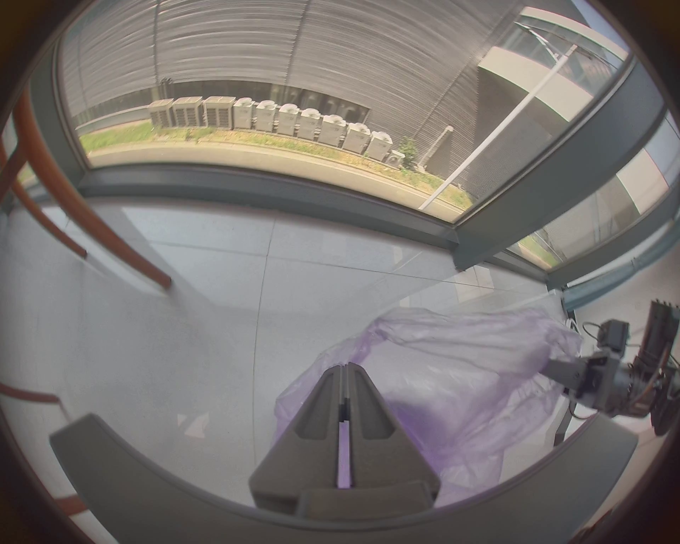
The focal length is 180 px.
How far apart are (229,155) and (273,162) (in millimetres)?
126

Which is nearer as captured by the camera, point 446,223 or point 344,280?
point 344,280

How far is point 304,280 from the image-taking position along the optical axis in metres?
0.413

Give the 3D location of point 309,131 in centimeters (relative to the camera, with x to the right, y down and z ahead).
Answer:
(-7.6, -34.5, 38.0)

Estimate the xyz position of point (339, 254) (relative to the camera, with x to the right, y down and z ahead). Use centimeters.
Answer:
(-0.1, -4.7, 46.9)

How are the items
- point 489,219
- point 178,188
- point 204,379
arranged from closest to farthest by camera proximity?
point 204,379 → point 178,188 → point 489,219

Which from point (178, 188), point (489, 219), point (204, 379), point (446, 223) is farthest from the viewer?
point (446, 223)

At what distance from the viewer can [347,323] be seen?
405 mm

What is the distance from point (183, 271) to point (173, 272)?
0.087 feet

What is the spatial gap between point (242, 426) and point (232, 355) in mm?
143

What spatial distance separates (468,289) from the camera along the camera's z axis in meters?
0.595

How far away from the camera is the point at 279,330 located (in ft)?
1.166

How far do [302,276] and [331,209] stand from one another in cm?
19.0

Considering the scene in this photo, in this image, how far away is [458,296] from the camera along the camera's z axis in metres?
0.563

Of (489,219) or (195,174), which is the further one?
(489,219)

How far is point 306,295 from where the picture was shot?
402 mm

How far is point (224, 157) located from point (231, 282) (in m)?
0.339

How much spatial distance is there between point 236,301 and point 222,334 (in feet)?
0.238

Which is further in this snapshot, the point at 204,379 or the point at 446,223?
the point at 446,223

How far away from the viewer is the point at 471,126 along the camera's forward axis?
0.320m

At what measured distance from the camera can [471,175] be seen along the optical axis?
45.8cm

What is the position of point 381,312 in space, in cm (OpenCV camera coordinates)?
(10.4, 9.9, 44.5)

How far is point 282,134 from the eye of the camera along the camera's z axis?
384mm
